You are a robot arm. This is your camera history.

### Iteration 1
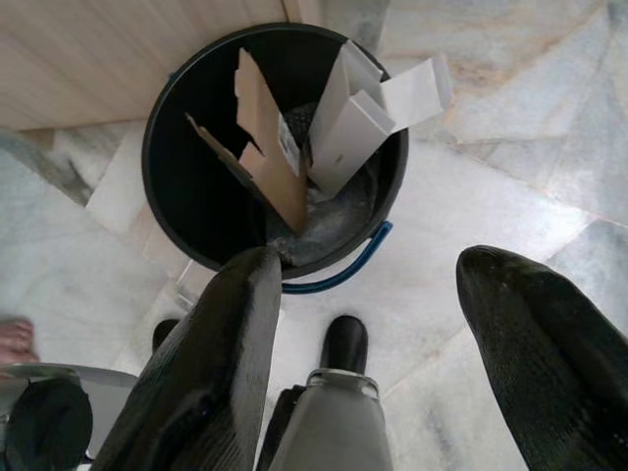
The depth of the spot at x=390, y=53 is 71 cm.
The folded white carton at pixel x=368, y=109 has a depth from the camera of 40 cm.
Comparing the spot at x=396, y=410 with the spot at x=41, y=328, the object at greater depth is the spot at x=41, y=328.
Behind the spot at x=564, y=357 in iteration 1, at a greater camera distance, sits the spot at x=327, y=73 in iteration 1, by 42 cm.

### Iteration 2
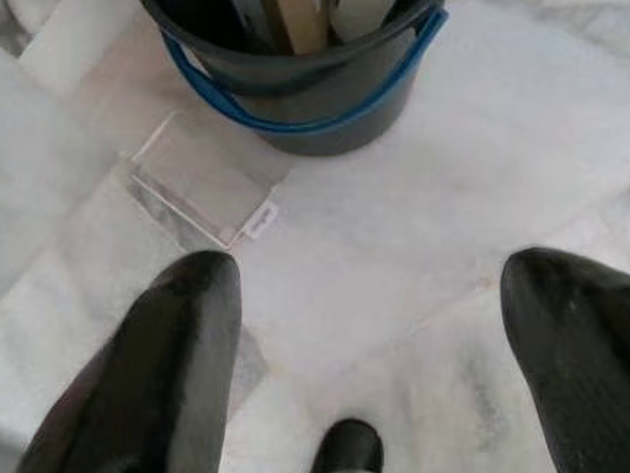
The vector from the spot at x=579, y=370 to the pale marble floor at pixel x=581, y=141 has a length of 67 cm.
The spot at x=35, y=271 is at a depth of 73 cm.
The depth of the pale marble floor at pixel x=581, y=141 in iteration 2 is 68 cm.

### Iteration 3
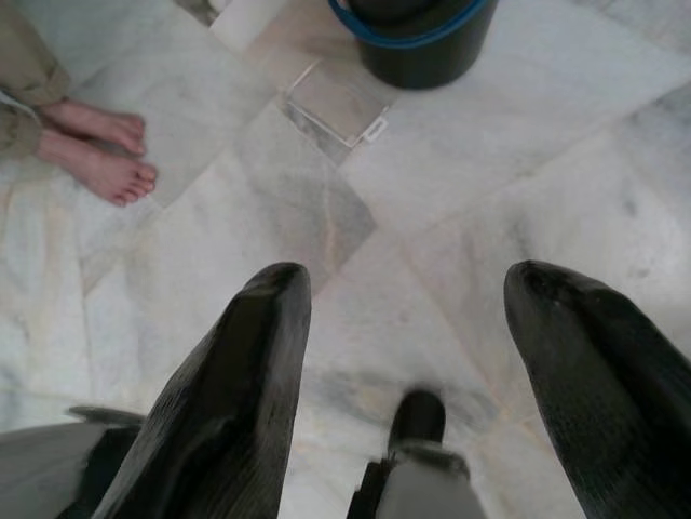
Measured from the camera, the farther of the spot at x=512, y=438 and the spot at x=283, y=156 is the spot at x=283, y=156.
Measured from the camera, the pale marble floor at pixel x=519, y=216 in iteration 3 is 69 cm away.
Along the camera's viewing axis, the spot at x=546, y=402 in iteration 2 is 9 cm out.
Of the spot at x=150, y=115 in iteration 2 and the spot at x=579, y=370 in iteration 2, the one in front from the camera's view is the spot at x=579, y=370 in iteration 2.
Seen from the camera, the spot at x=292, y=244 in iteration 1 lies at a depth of 66 cm.
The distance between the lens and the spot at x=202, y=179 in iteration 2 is 72 cm.
